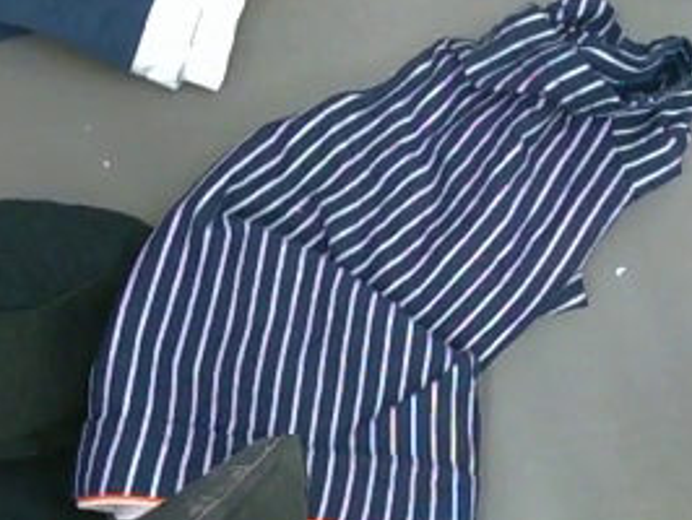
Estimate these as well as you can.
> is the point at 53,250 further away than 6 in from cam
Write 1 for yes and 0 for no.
1
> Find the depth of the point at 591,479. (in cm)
approximately 32.4 cm
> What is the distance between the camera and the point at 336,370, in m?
approximately 0.319 m
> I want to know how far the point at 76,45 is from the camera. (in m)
approximately 0.361 m
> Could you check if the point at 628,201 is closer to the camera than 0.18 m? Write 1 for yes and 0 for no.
0
